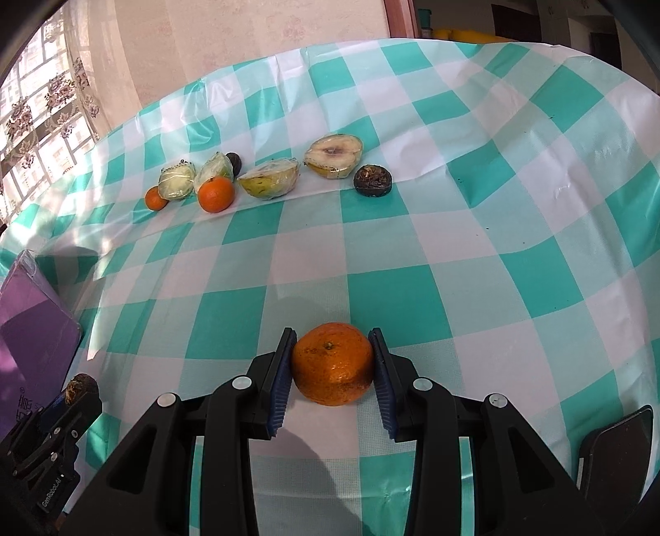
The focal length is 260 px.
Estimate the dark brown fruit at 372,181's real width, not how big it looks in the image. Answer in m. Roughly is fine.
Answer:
My estimate is 0.04m.
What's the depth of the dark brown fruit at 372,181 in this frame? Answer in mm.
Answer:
Roughly 216mm from the viewpoint.
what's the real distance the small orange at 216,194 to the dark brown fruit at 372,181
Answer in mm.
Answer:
Looks like 164mm.
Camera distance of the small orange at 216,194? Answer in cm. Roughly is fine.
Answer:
I'd say 25cm.
